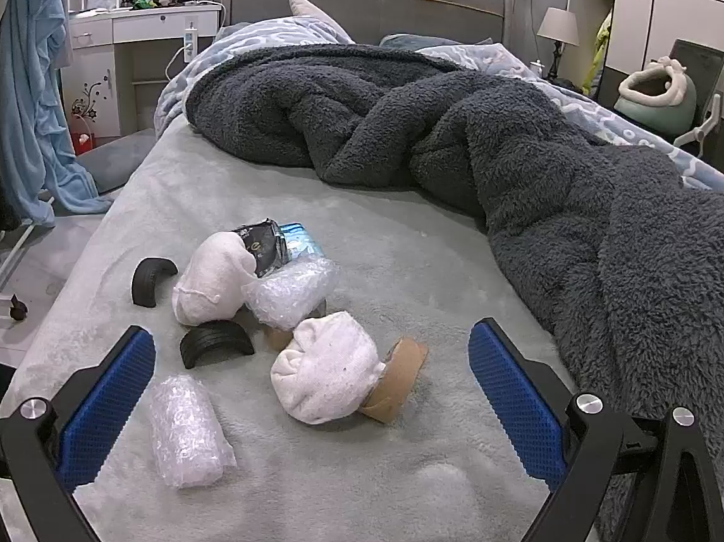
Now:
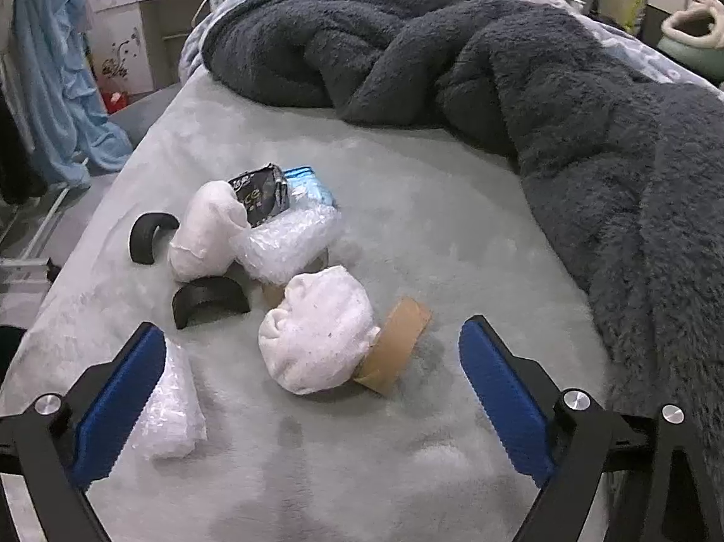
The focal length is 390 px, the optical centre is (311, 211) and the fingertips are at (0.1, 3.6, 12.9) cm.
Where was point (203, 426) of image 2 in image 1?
[232, 454]
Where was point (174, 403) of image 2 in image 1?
[203, 434]
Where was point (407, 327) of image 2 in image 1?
[410, 361]
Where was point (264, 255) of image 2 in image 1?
[277, 301]
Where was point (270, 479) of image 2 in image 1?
[290, 501]
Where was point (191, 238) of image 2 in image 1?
[206, 283]
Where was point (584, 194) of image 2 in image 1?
[548, 249]
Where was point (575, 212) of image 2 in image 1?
[540, 264]
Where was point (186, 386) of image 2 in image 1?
[211, 419]
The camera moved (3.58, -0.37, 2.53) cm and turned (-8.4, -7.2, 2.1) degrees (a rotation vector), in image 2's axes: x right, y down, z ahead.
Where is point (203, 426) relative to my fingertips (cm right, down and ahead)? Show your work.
Same point in image 1: (232, 454)
Lens distortion: noticeable, but triangulation still works here
Corrected for the turn = (232, 454) rotated by (8.4, 7.2, -2.1) degrees = (293, 379)
Disparity in x = 293 - 203 = 90 px
Pixels from centre = 293 - 311 = -18 px
Depth = (focal length * move right - pixels from centre * move ahead) / disparity = (390 * 3.58 - (-18) * 2.53) / 90 = (1396.2 - (-45.54)) / 90 = 1441.74 / 90 = 16.0 cm
Right of the camera ~ -5.2 cm
Down from the camera ~ 10.2 cm
Offset = (right, down, depth) - fingertips = (-5.2, 10.2, 16.0) - (0.1, 3.6, 12.9) = (-5.3, 6.6, 3.1) cm
Between the fingers? no
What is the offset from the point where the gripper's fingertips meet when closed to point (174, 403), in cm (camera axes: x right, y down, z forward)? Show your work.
Same point in image 1: (203, 434)
Lens distortion: noticeable, but triangulation still works here
Corrected for the turn = (203, 434) rotated by (8.4, 7.2, -2.1) degrees = (266, 362)
Disparity in x = 266 - 174 = 92 px
Pixels from centre = 266 - 311 = -45 px
Depth = (focal length * move right - pixels from centre * move ahead) / disparity = (390 * 3.58 - (-45) * 2.53) / 92 = (1396.2 - (-113.85)) / 92 = 1510.05 / 92 = 16.4 cm
Right of the camera ~ -6.7 cm
Down from the camera ~ 9.3 cm
Offset = (right, down, depth) - fingertips = (-6.7, 9.3, 16.4) - (0.1, 3.6, 12.9) = (-6.8, 5.7, 3.5) cm
Between the fingers? no
